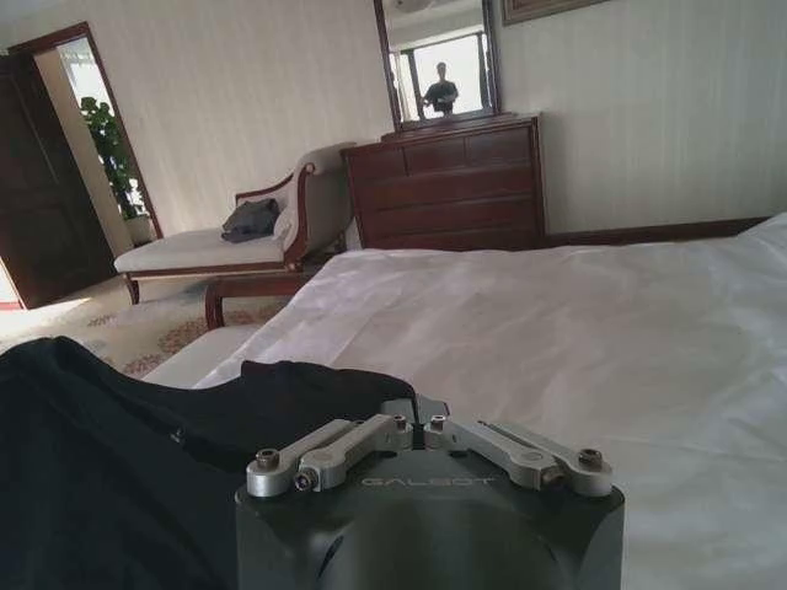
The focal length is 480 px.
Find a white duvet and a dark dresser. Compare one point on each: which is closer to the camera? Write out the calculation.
White duvet: pixel (643, 353), depth ≈ 75.0 cm
Dark dresser: pixel (446, 187), depth ≈ 283.1 cm
Comparison: 75.0 < 283.1
Closer to the camera: white duvet
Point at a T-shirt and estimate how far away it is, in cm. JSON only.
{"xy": [444, 89], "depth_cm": 304.4}
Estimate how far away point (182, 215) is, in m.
4.176
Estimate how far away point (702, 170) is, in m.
2.797
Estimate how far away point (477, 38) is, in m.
2.869
